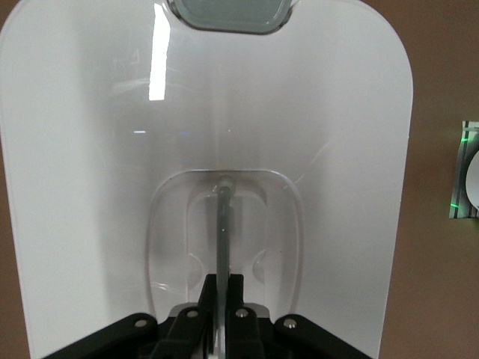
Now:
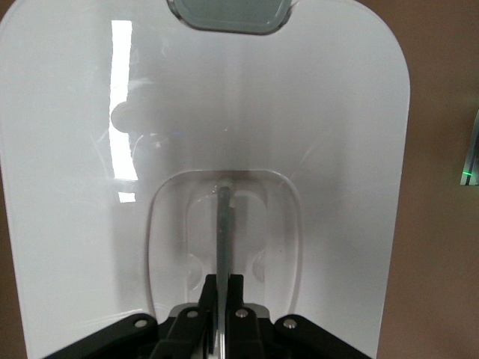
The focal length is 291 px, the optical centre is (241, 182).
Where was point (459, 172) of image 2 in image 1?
[447, 205]
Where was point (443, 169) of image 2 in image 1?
[432, 203]
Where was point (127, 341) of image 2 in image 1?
on the gripper
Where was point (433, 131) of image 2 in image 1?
[420, 166]
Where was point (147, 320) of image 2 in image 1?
on the gripper
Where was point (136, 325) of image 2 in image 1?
on the gripper
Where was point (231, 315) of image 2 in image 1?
on the gripper
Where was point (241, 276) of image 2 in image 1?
on the gripper
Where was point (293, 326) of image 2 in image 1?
on the gripper
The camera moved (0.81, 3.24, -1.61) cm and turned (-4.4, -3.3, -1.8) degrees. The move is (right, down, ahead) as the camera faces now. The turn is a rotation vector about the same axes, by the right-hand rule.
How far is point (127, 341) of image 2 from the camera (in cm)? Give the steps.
Match in image 1: it moves with the camera, so can't triangulate
Estimated depth ≈ 10.0 cm
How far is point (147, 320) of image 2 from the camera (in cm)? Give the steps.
Match in image 1: it moves with the camera, so can't triangulate
Estimated depth ≈ 11.1 cm
